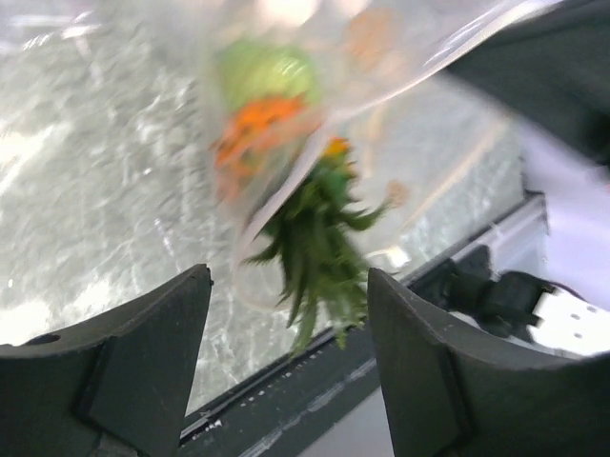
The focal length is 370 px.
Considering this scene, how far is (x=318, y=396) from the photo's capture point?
0.486m

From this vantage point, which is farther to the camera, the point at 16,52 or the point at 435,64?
the point at 16,52

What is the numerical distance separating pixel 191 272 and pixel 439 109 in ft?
1.625

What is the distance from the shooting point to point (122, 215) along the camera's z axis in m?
0.338

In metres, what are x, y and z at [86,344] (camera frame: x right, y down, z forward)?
(-0.042, 0.022, 0.071)

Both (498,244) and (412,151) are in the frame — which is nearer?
(412,151)

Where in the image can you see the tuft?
[319,248]

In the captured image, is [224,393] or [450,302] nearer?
[224,393]

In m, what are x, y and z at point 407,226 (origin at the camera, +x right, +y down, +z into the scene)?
(0.147, -0.007, 0.529)

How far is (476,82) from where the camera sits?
15.9 centimetres

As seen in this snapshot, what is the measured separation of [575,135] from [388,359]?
5.10 inches

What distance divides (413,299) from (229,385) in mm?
369

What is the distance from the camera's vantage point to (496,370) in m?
0.050

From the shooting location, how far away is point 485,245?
62.4cm

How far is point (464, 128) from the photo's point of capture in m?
0.563

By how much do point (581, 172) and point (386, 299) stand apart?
69.8cm

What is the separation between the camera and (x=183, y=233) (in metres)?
0.369

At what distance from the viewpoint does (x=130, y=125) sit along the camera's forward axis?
32.9 cm
